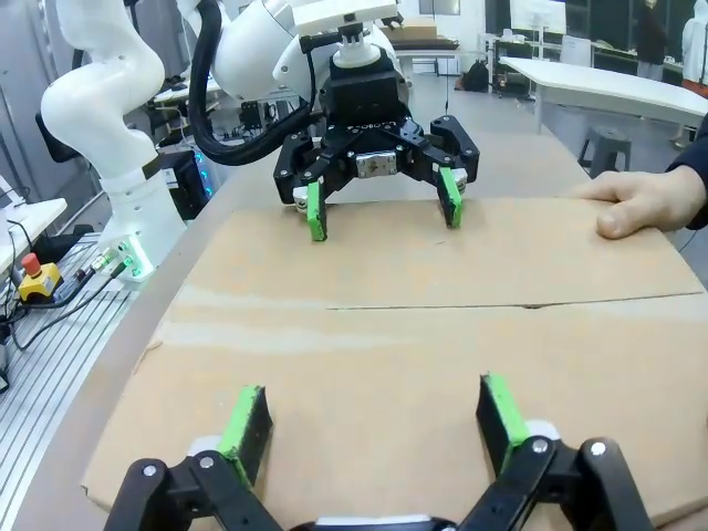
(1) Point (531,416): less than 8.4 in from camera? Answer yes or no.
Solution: yes
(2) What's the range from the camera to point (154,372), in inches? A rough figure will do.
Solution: Roughly 7 in.
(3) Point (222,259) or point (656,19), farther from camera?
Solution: The more distant is point (656,19).
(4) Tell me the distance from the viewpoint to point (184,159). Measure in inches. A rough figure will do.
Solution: Estimated at 80 in.
